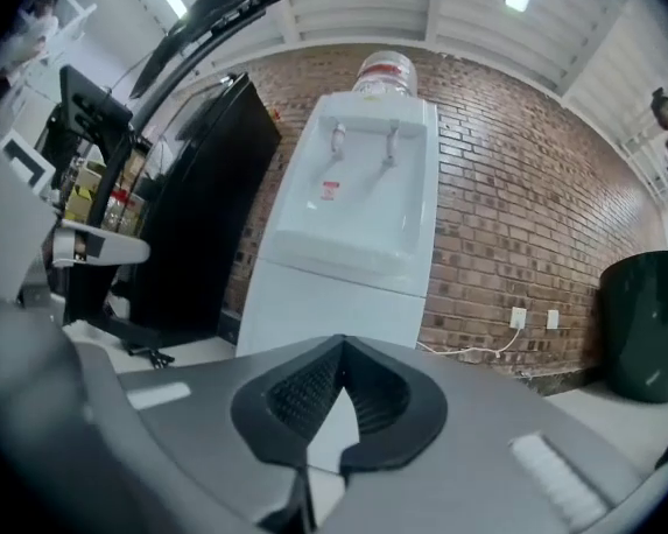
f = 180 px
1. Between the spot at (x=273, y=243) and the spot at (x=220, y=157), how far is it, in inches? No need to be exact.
~20 inches
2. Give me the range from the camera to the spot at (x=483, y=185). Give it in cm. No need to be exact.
Close to 60 centimeters.
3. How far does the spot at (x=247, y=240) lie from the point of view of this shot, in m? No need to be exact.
Maybe 0.77 meters.
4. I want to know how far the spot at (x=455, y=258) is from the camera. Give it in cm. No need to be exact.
I'd say 60 centimeters.
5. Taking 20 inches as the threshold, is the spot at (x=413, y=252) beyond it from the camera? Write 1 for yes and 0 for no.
0
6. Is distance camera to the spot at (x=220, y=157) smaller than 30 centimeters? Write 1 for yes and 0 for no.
0
